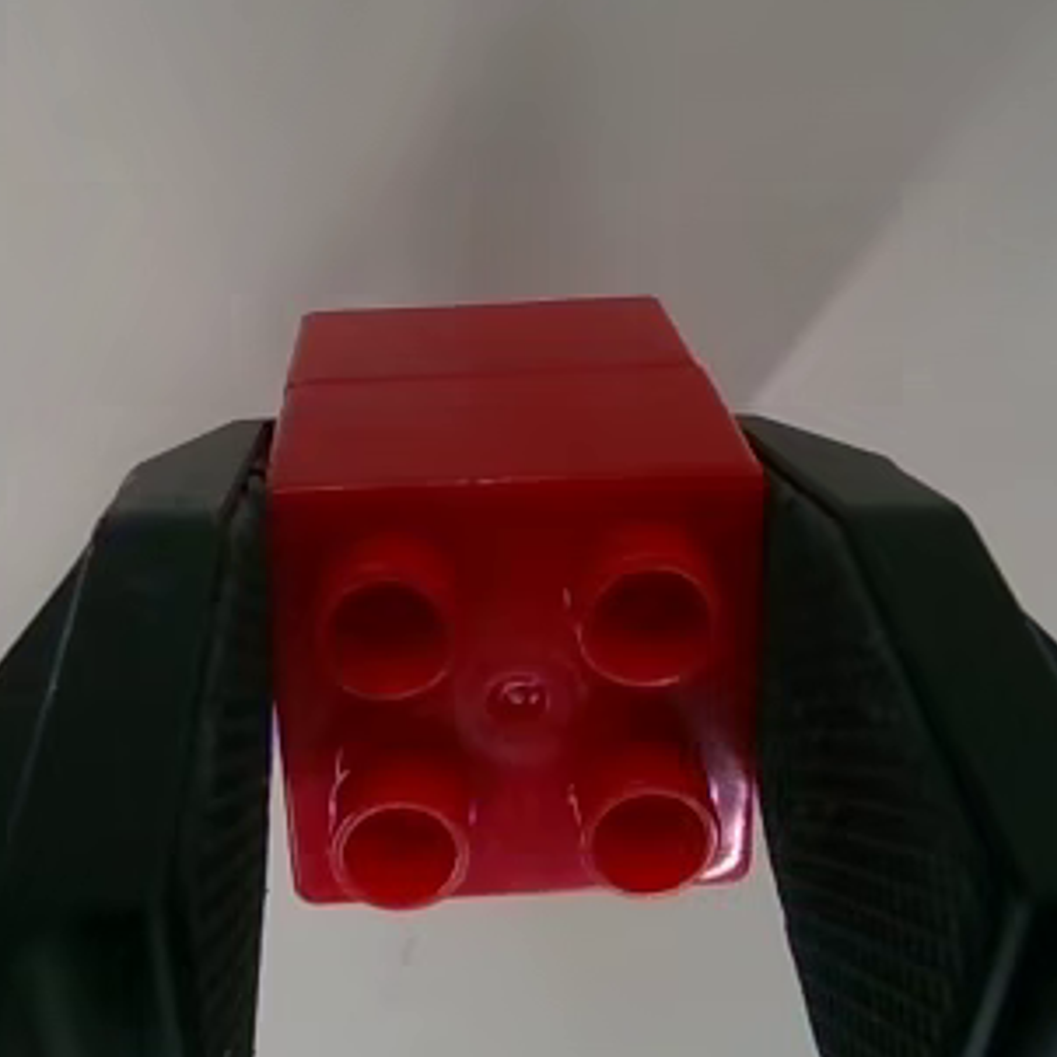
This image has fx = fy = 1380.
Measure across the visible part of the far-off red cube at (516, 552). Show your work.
True size ≈ 4.4 cm
Edges: (510, 305), (526, 889)
Apparent size = sqrt((526 - 510)^2 + (889 - 305)^2) = 584 px
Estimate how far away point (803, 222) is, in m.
0.14
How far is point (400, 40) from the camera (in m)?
0.14
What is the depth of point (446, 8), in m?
0.14
